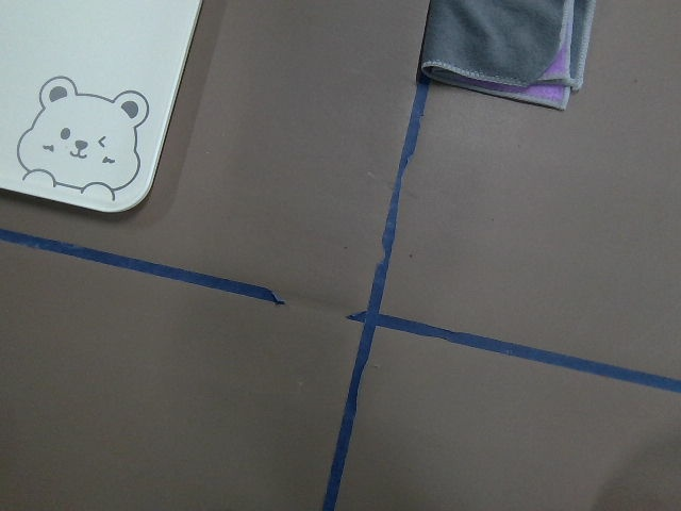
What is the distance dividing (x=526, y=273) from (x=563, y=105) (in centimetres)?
14.6

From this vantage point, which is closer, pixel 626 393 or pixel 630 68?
pixel 626 393

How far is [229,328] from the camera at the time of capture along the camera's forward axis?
41.0 centimetres

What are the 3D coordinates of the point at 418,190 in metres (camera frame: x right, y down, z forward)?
(0.065, -0.054, 0.415)

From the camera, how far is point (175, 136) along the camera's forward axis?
1.408 ft

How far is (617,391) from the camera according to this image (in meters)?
0.39

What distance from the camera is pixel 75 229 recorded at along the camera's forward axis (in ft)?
1.39

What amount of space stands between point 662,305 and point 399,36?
0.31 metres

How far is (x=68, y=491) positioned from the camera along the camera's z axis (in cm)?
40.1

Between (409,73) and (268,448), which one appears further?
(409,73)

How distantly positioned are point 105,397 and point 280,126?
0.890 feet

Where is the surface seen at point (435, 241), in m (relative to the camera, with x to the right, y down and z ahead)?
(0.078, -0.011, 0.409)

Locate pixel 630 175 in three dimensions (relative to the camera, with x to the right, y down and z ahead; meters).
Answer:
(0.240, -0.065, 0.408)

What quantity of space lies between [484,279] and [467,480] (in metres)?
0.16

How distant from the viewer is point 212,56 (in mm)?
436

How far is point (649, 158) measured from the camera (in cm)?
40.8

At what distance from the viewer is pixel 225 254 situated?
0.42 metres

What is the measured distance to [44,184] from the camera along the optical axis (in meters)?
0.43

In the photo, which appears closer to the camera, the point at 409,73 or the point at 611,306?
the point at 611,306

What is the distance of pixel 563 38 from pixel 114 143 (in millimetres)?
393

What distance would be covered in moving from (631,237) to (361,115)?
9.67 inches
